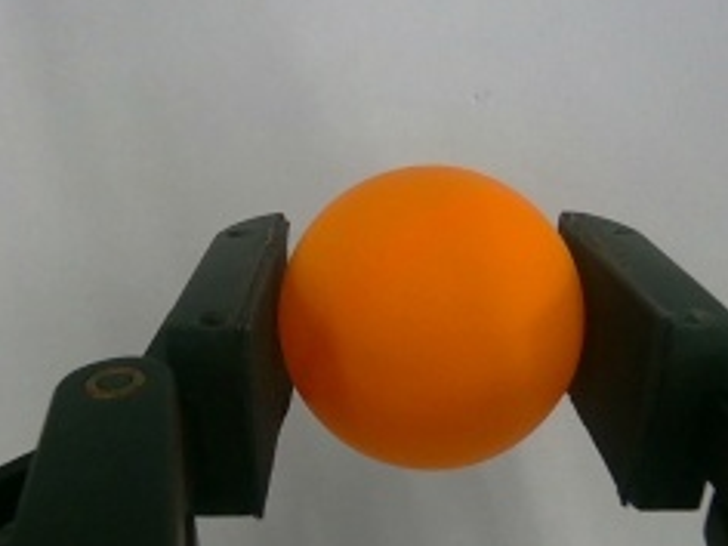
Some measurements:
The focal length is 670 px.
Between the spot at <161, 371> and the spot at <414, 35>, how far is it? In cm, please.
12.0cm
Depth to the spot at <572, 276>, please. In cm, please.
9.3cm.
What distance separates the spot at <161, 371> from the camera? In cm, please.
Estimated at 7.5cm.
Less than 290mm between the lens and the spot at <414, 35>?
Yes.
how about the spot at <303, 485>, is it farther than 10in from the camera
No.
